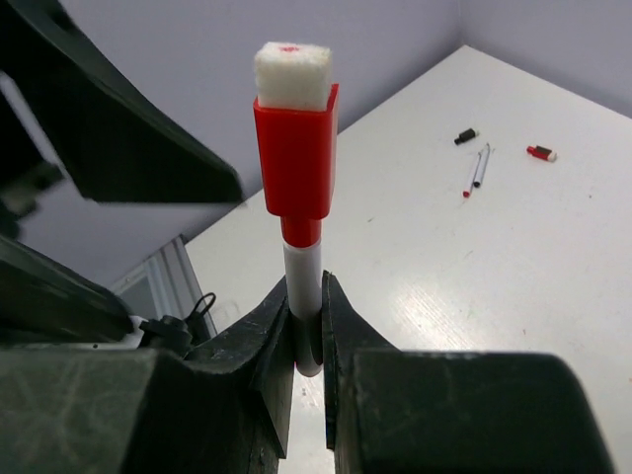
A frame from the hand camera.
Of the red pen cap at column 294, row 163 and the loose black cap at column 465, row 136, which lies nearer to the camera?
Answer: red pen cap
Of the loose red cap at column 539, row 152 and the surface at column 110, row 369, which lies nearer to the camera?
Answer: surface at column 110, row 369
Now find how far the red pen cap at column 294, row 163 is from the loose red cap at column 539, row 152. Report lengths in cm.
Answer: 61.4
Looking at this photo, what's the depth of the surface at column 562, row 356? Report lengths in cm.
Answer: 43.8
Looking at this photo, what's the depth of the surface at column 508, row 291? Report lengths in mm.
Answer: 499
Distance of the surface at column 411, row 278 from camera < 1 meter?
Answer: Yes.
